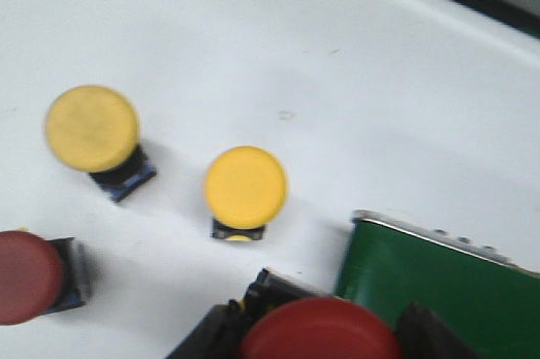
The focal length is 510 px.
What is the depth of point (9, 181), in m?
0.272
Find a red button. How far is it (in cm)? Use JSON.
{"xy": [26, 268], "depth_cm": 20.0}
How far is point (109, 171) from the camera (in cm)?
23.4
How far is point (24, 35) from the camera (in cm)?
28.2
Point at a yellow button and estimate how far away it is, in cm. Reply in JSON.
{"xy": [90, 121], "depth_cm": 21.2}
